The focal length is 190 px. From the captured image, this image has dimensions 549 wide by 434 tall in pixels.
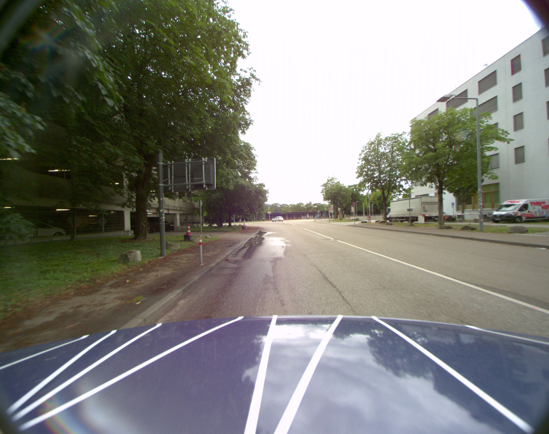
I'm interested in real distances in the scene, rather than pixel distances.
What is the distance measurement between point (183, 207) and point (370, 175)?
931 inches

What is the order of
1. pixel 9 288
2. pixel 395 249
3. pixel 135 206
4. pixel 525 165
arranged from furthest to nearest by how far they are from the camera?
1. pixel 525 165
2. pixel 135 206
3. pixel 395 249
4. pixel 9 288

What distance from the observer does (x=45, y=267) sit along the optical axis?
5.86 meters

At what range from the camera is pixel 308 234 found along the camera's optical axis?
17.7 m

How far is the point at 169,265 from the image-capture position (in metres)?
6.86

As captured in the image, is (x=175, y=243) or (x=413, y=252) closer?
(x=413, y=252)

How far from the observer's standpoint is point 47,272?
5127mm

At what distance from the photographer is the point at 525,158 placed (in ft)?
72.9

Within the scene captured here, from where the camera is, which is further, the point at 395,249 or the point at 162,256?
the point at 395,249

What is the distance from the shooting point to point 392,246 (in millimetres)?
9336

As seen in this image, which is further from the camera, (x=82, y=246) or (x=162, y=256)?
(x=82, y=246)

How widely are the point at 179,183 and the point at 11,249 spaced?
7922 mm

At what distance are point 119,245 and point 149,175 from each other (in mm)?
4396

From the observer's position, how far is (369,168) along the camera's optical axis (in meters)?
25.1

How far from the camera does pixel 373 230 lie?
17816mm

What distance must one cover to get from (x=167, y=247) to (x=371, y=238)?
39.0ft

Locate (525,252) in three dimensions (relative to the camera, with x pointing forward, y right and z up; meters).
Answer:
(6.87, 8.90, -1.20)

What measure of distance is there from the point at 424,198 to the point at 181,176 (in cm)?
2839

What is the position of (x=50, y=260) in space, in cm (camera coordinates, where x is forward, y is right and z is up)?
(669, -780, -143)

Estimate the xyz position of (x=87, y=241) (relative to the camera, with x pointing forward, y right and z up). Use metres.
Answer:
(10.94, -10.67, -1.29)

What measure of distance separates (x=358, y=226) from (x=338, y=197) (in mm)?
16539

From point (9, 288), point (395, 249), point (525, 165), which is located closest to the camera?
point (9, 288)

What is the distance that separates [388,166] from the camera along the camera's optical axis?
71.5 ft
